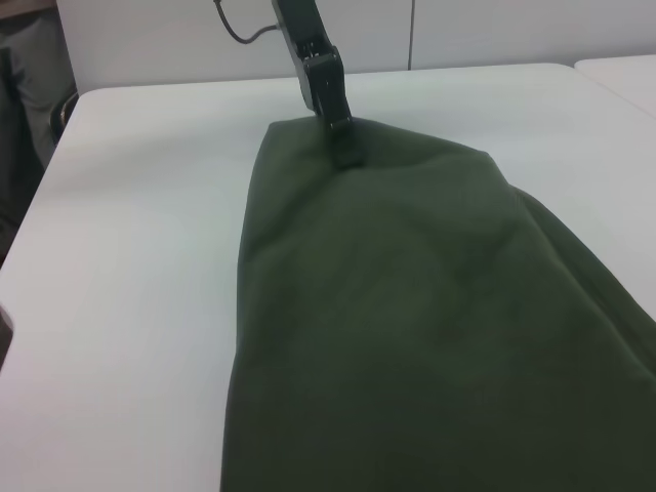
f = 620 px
Estimate how far from the lens the point at (238, 239) is.
1: 31 centimeters
2: 46 centimeters
3: 69 centimeters
Answer:
2
How far away from the viewer does the point at (46, 70) sit?
1: 122 centimeters
2: 64 centimeters
Answer:
1
Say which is nearer to the lens: the large white table near (132, 256) or the point at (597, 150).
1: the large white table near (132, 256)
2: the point at (597, 150)
Answer:
1
